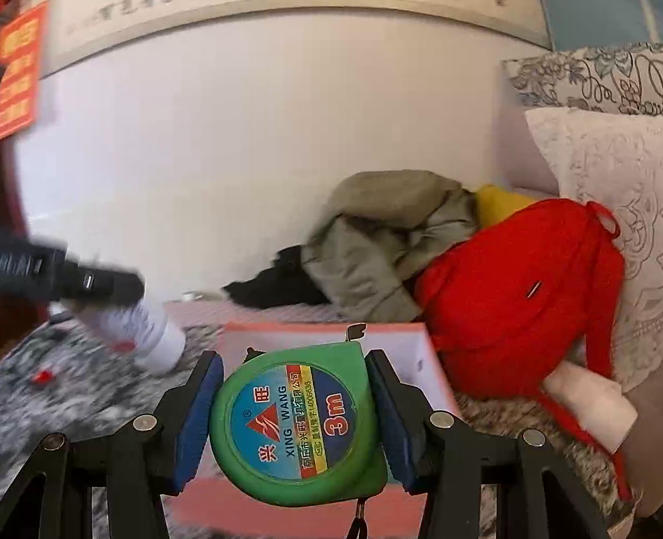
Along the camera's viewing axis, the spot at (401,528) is 28.5 centimeters out.
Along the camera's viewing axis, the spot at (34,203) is 78.1 centimeters out.
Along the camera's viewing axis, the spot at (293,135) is 84.3 centimeters out.
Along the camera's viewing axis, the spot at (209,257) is 92.6 centimeters out.
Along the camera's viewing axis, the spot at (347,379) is 10.3 centimeters out.
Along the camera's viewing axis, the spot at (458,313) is 57.3 centimeters out.
